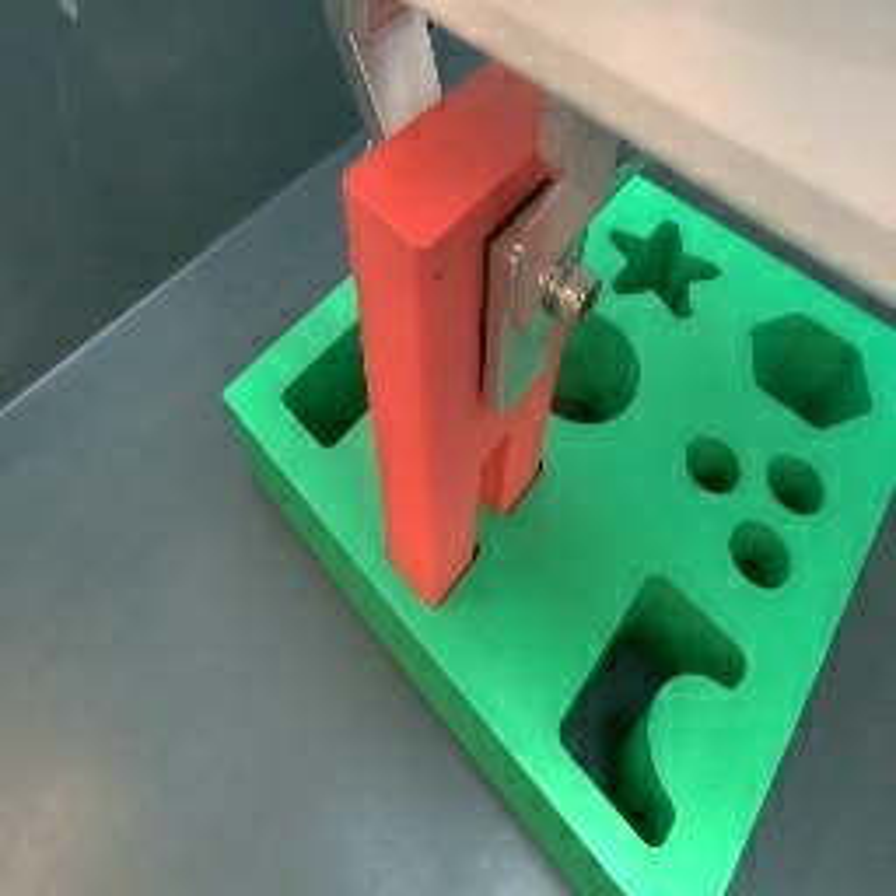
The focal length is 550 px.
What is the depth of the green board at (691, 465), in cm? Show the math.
Real size: about 24.2 cm
Edges: (414, 680), (873, 324)
Apparent size = sqrt((873 - 414)^2 + (680 - 324)^2) = 581 px
Distance from the camera = focal length * real size / apparent size = 550 * 24.2 / 581 = 22.9 cm
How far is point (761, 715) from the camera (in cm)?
17.7
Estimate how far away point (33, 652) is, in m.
0.243
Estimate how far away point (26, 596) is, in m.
0.255
